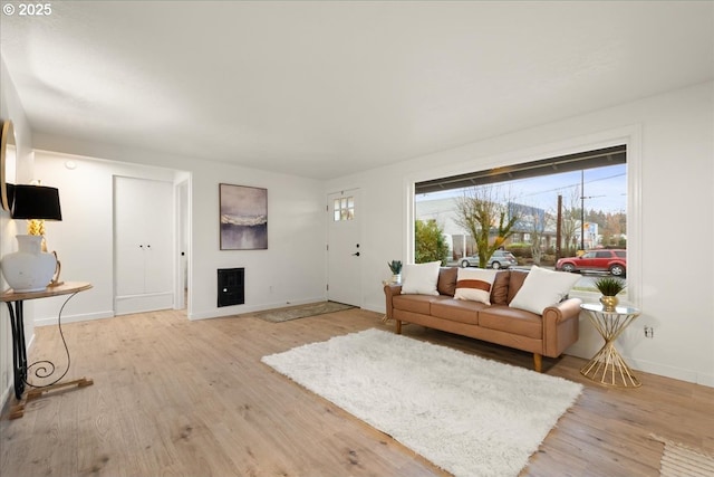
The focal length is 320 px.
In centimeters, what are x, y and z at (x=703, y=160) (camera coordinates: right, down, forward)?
(289, -65, 266)

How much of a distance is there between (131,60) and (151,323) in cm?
371

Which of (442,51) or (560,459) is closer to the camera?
(560,459)

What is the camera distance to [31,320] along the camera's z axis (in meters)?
3.55

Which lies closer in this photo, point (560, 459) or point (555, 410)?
point (560, 459)

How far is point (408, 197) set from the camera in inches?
195

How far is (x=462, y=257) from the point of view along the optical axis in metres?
4.60

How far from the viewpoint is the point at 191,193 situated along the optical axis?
4.87m

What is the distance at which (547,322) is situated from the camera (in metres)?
2.78

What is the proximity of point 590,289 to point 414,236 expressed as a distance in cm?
233

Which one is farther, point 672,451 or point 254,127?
point 254,127

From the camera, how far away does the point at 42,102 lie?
294cm

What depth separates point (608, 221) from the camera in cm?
332

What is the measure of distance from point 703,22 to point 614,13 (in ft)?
1.93

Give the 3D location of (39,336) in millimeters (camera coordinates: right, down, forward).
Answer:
(-3914, 1211, 3938)

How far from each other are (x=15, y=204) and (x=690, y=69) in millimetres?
5185

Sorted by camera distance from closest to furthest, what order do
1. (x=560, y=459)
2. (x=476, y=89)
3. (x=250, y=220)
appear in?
(x=560, y=459) < (x=476, y=89) < (x=250, y=220)

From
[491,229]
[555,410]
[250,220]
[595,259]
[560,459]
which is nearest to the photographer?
[560,459]

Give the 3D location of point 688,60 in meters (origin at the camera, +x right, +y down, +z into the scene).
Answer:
(2.41, -1.29, 2.31)

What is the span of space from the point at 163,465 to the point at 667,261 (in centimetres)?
405

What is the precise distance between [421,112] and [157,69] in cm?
228

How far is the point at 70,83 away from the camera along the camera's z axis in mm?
2582

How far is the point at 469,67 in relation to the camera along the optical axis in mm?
2389
